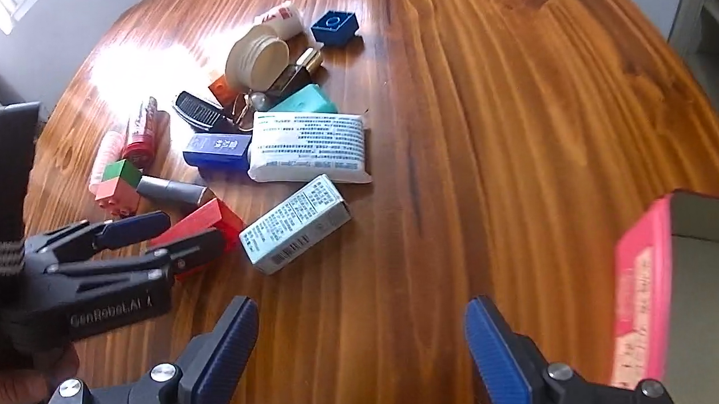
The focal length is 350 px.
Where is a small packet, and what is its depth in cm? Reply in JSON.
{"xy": [293, 147], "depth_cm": 21.8}
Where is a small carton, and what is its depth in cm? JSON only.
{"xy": [315, 212], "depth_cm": 19.9}
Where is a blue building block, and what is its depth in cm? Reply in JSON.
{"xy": [334, 28], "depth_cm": 29.7}
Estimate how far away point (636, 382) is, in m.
0.105
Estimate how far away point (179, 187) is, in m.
0.248
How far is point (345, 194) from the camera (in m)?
0.229
